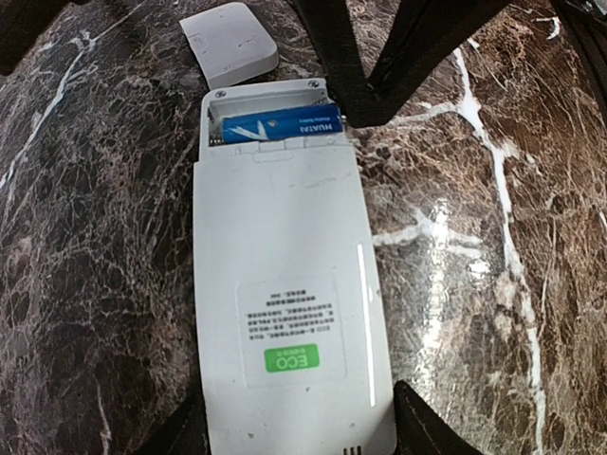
Is the distance from the camera to point (279, 391) smaller than the distance from the camera to point (550, 232)? Answer: Yes
In this picture, how far from the camera is point (370, 429)? Answer: About 77 mm
the depth at point (276, 101)? Answer: About 118 mm
How far off is point (392, 419) from point (276, 101)? Answer: About 115 mm
Need depth of point (426, 404) from the camera. Answer: About 75 mm
What depth does the camera see point (392, 419) at? Answer: About 78 mm
How far away does point (160, 356) sit from the point where this was shot? Answer: About 101 mm
